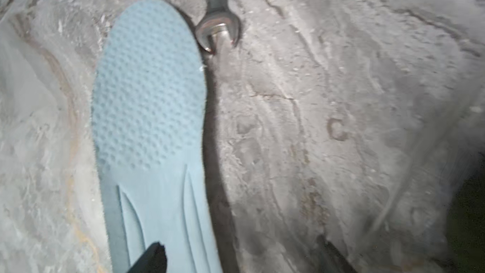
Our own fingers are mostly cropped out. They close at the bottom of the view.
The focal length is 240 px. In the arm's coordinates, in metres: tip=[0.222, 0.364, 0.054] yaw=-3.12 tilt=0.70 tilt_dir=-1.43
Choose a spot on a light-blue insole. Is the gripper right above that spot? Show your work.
Light-blue insole: at (149, 83)
Spot straight below the gripper: (252, 232)
Error right in the image ~ -0.070 m
Error up in the image ~ 0.089 m
Image right, in the arm's axes = (cos(yaw), sin(yaw)) = (cos(-3.12), sin(-3.12)) = (-1.000, -0.022)
Image up, in the arm's axes = (-sin(yaw), cos(yaw)) = (0.022, -1.000)
Move = error right * image right + error up * image up = -0.070 * (-1.000, -0.022) + 0.089 * (0.022, -1.000) = (0.072, -0.087) m
Goal = tip + move = (0.222, 0.364) + (0.072, -0.087) = (0.294, 0.277) m
Distance to move = sqrt(0.072**2 + (-0.087)**2) = 0.113 m
Lined up (within 0.02 m)? 0.113 >= 0.02, so no
